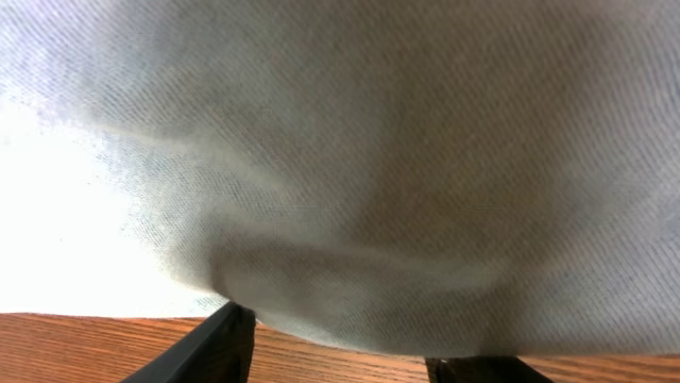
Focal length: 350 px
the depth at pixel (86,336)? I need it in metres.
0.147m

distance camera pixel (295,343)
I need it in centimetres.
11.9cm

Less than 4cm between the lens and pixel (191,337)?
no

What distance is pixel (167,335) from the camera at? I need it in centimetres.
13.3cm

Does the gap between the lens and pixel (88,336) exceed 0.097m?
yes

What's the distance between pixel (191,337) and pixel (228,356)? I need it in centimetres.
1.3cm

